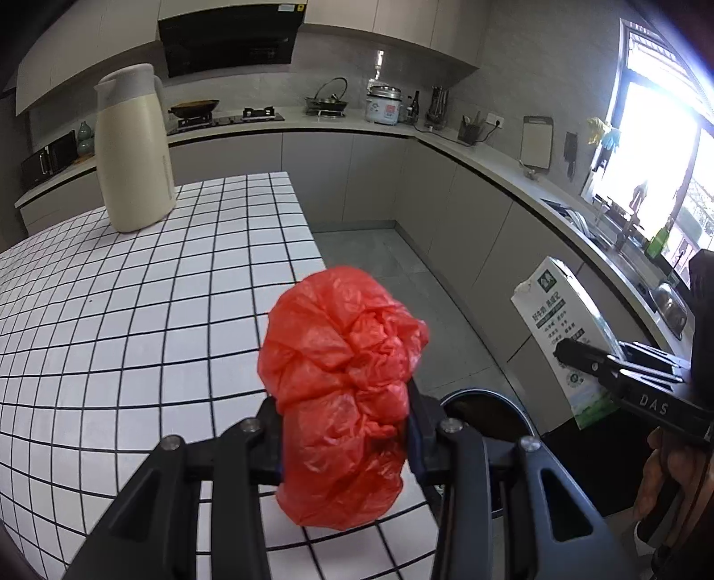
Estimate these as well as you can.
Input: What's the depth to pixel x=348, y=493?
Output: Looks like 7.5 centimetres.
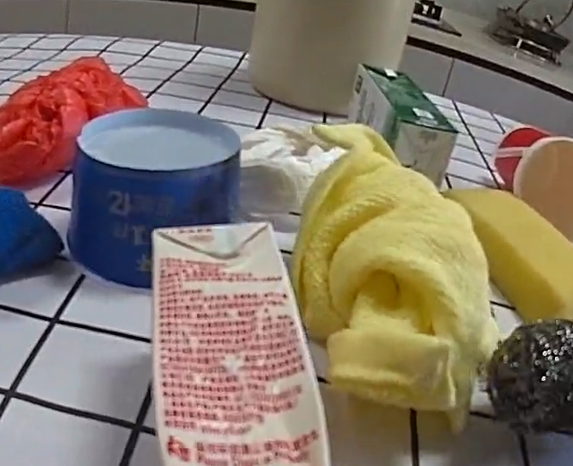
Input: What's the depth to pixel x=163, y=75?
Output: Looks like 46.7 centimetres.
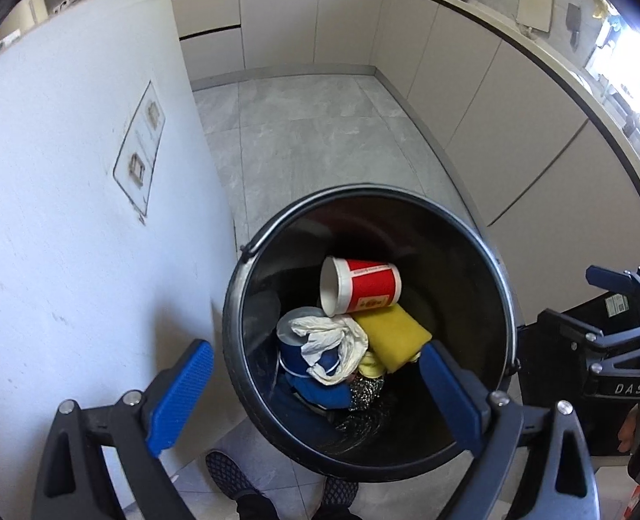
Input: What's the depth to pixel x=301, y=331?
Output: Looks like 28.4 centimetres.
